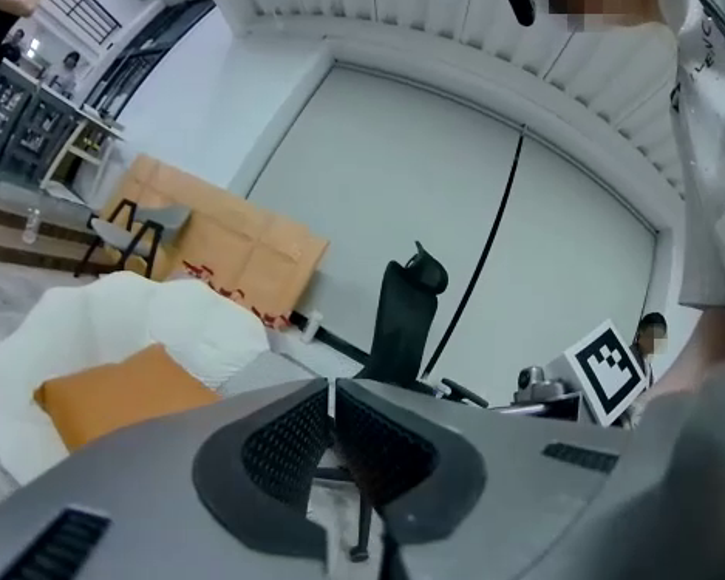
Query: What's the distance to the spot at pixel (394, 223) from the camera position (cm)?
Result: about 149.9 cm
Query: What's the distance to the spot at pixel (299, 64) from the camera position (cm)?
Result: about 136.9 cm
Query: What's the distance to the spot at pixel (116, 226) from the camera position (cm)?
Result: about 98.0 cm
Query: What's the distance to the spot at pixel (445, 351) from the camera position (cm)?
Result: about 144.8 cm
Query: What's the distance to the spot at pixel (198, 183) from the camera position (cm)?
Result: about 129.6 cm
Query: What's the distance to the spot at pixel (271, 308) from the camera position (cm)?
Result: about 125.1 cm
